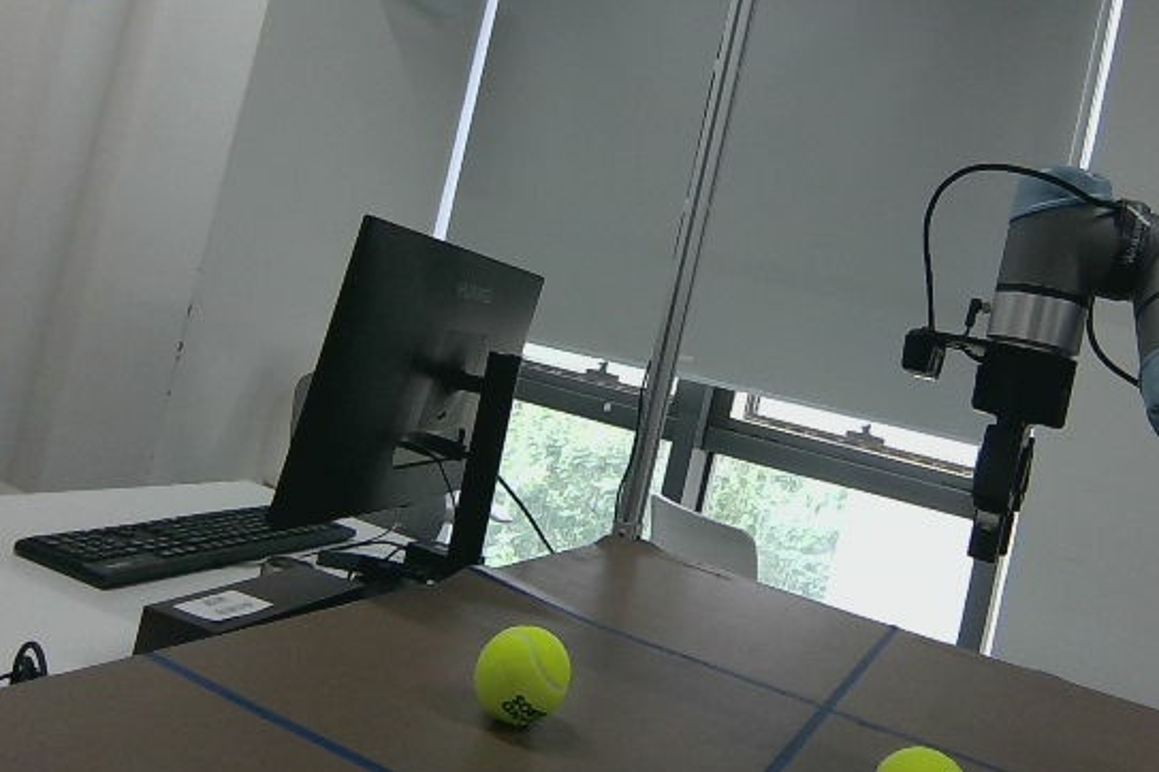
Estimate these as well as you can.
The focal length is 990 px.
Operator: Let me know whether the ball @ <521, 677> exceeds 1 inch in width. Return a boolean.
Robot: true
